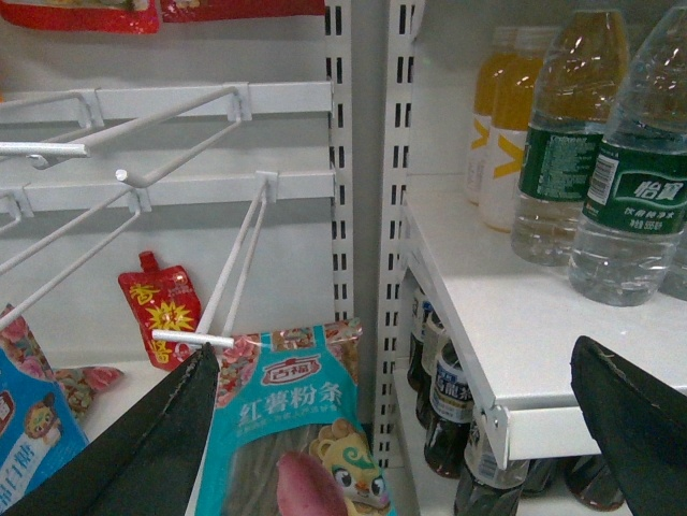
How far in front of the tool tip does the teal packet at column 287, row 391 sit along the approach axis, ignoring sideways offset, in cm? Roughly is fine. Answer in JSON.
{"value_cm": 30}
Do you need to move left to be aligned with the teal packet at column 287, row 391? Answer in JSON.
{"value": true}
